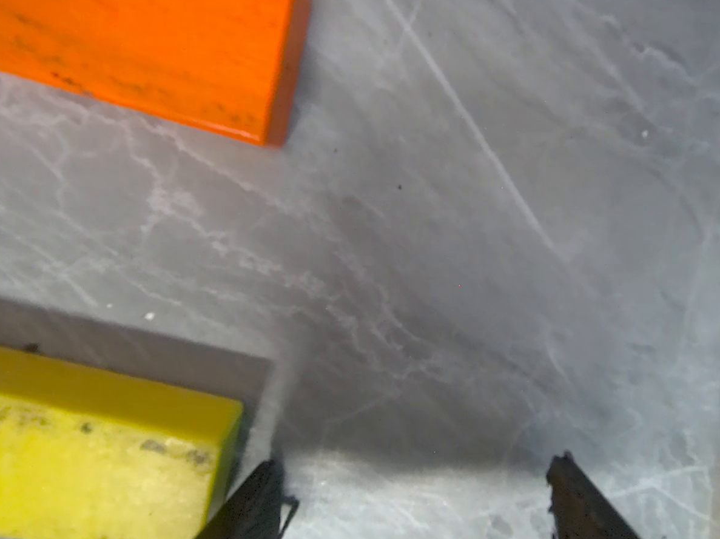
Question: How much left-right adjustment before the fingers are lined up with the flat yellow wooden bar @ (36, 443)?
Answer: 7.3cm to the left or so.

